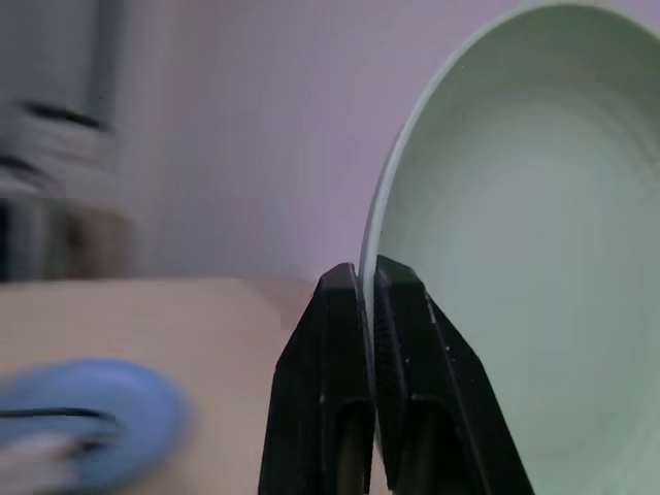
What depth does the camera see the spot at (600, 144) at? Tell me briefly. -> The camera sees the spot at (600, 144) at a depth of 14.3 centimetres.
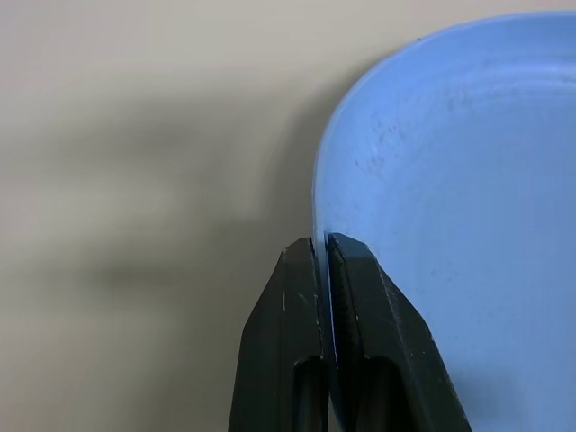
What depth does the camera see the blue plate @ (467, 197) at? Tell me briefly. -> The camera sees the blue plate @ (467, 197) at a depth of 12.2 centimetres.
